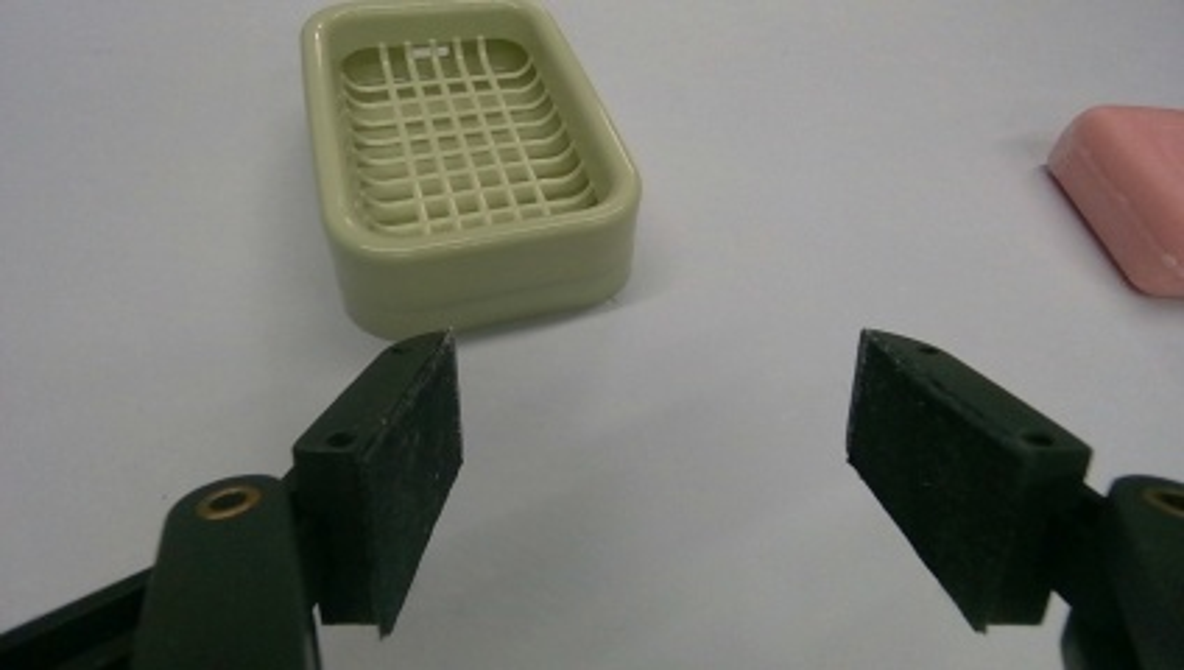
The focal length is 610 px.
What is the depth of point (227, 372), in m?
0.155
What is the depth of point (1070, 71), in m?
0.297
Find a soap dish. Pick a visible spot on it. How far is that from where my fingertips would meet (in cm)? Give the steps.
Where the fingertips would meet: at (647, 369), depth ≈ 11.2 cm
Soap dish: at (467, 160), depth ≈ 18.8 cm
Forward = object depth - fingertip depth = 18.8 - 11.2 = 7.6 cm
Right of the fingertips ≈ -4.8 cm
Down from the fingertips ≈ -6.1 cm
Total distance = √(forward² + right² + down²) = √(7.6² + (-4.8)² + (-6.1)²) = 10.9 cm
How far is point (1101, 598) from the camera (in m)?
0.061
